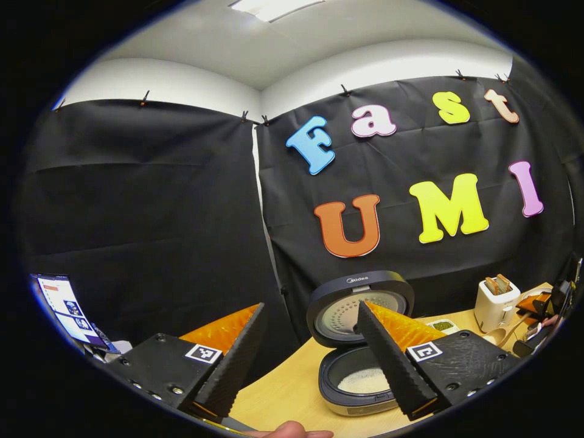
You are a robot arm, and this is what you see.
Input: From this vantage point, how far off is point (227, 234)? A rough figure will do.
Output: 88 centimetres.
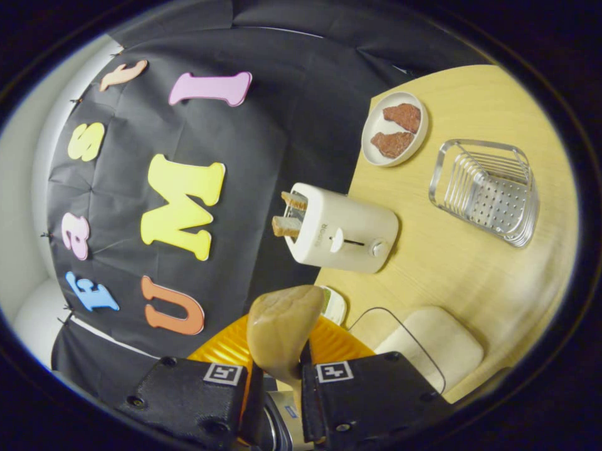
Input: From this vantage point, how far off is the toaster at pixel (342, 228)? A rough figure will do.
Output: 29 centimetres.
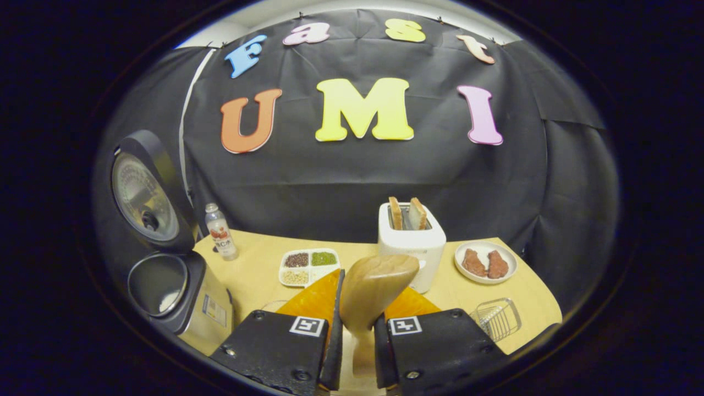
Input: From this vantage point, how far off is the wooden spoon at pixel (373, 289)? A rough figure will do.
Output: 7 centimetres.
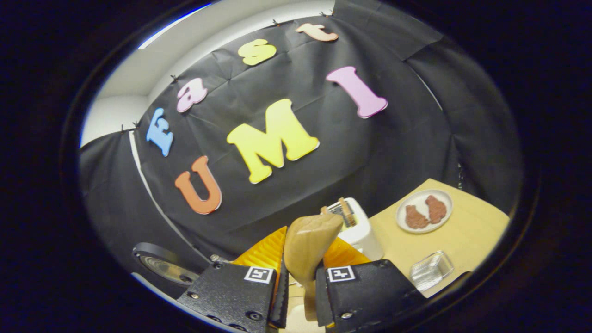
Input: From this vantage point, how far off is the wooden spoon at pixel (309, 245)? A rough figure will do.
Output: 7 centimetres.
